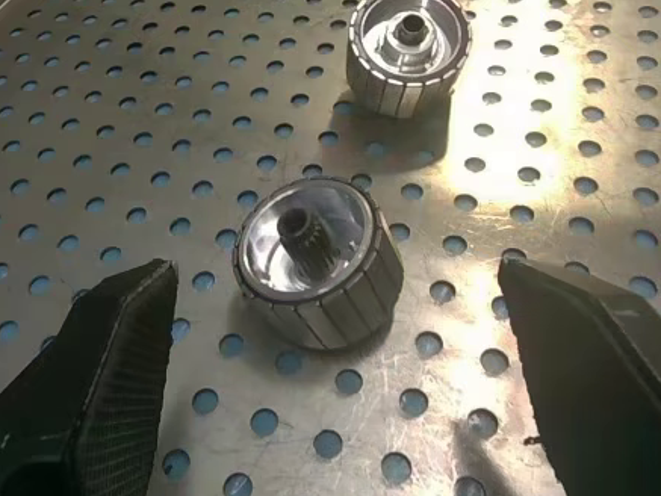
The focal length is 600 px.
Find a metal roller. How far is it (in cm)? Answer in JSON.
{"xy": [410, 38], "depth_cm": 18.1}
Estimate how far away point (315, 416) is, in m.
0.138
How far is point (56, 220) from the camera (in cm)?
18.8
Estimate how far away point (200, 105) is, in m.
0.214
